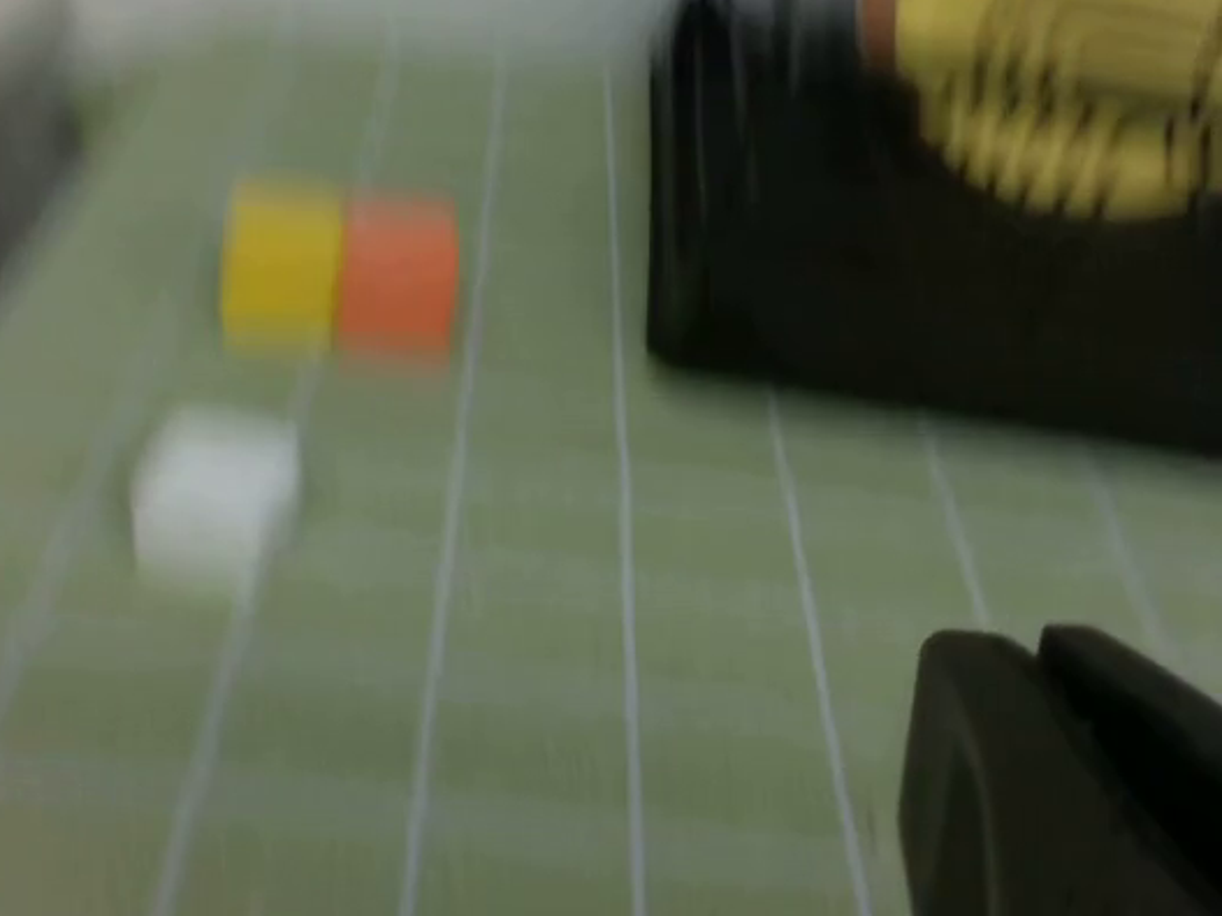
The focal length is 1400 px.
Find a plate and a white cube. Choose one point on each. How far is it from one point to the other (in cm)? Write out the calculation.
Plate: pixel (1067, 35), depth ≈ 55.9 cm
White cube: pixel (214, 490), depth ≈ 35.1 cm
Difference in the image plane ≈ 34.1 cm
Depth difference = 55.9 - 35.1 = 20.8 cm
Total distance = sqrt(difference in the image plane^2 + depth difference^2) = sqrt(34.1^2 + 20.8^2) = 39.9 cm
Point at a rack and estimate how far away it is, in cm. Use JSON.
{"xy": [835, 300], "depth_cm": 44.1}
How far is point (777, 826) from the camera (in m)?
0.318
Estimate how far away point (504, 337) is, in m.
0.464
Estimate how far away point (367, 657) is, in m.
0.344
